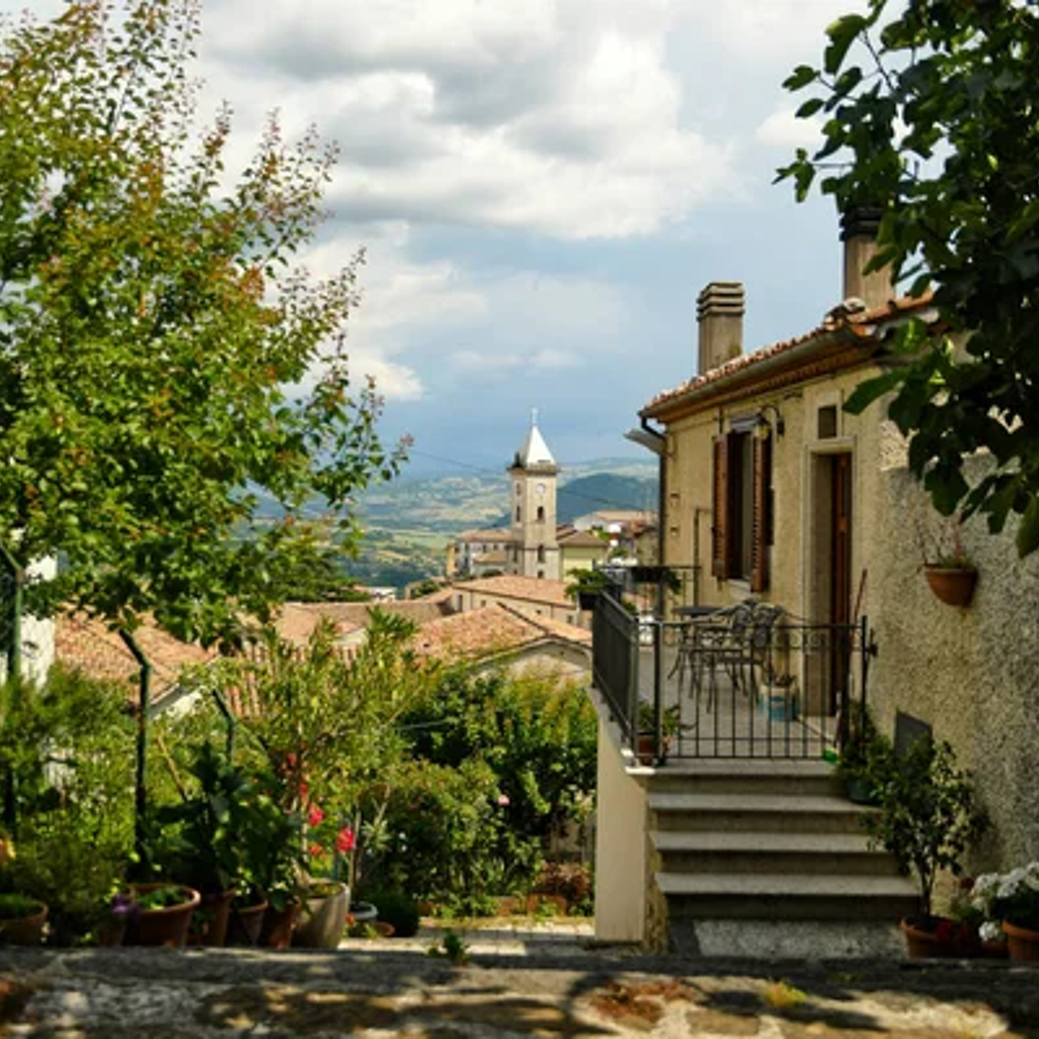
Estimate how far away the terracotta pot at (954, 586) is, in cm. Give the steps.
Edge pixels: (923, 574), (978, 574)
Actual span ≈ 32.1 cm
Span in the image = 978 − 923 = 55 px
Focal length ≈ 1270 px
Distance = focal length × actual span ÷ span in the image = 1270 × 32.1 ÷ 55 = 741.2 cm
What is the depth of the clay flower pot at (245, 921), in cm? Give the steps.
Edge pixels: (248, 904), (248, 946)
Actual span ≈ 19.3 cm
Span in the image = 946 − 904 = 42 px
Distance = focal length × actual span ÷ span in the image = 1270 × 19.3 ÷ 42 = 583.6 cm
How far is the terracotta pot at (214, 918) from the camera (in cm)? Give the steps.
Edge pixels: (216, 892), (207, 947)
Actual span ≈ 23.9 cm
Span in the image = √((216 − 207)² + (947 − 892)²) = 56 px
Distance = focal length × actual span ÷ span in the image = 1270 × 23.9 ÷ 56 = 542.0 cm
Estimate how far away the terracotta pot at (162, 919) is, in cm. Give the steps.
Edge pixels: (130, 906), (199, 906)
Actual span ≈ 26.4 cm
Span in the image = 199 − 130 = 69 px
Distance = focal length × actual span ÷ span in the image = 1270 × 26.4 ÷ 69 = 485.9 cm
